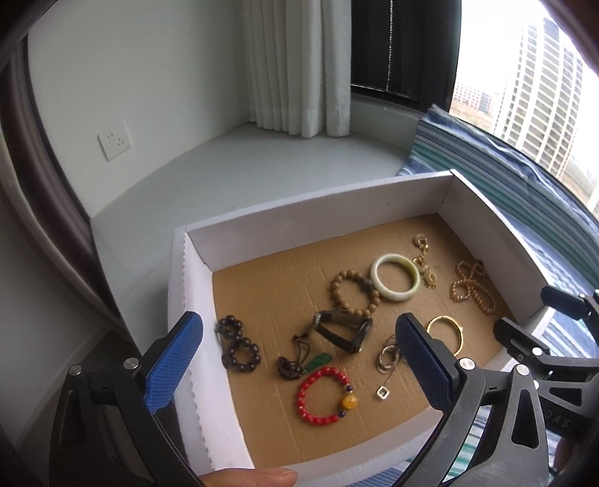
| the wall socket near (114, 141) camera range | 44.3 centimeters |
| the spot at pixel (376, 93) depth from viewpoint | 63.5 centimeters |
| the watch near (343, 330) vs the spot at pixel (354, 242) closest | The watch near (343, 330) |
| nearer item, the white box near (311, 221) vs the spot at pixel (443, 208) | The white box near (311, 221) |
